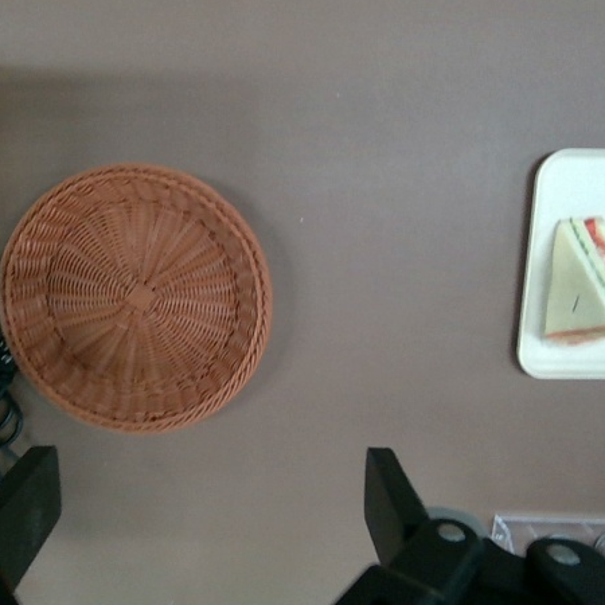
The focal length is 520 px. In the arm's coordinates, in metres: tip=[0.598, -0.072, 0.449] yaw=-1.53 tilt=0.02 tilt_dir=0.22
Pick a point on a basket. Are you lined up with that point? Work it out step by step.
Basket: pixel (136, 288)
Spot straight below the gripper: (243, 282)
Error right in the image ≈ -0.121 m
Error up in the image ≈ -0.008 m
Image right, in the arm's axes = (cos(yaw), sin(yaw)) = (cos(-1.53), sin(-1.53)) = (0.041, -0.999)
Image up, in the arm's axes = (-sin(yaw), cos(yaw)) = (0.999, 0.041)
Move = error right * image right + error up * image up = -0.121 * (0.041, -0.999) + (-0.008) * (0.999, 0.041) = (-0.013, 0.121) m
Target = tip + move = (0.598, -0.072) + (-0.013, 0.121) = (0.585, 0.049) m
Length of the move = sqrt((-0.013)^2 + 0.121^2) = 0.122 m
Lined up (within 0.02 m)? 0.122 >= 0.02, so no
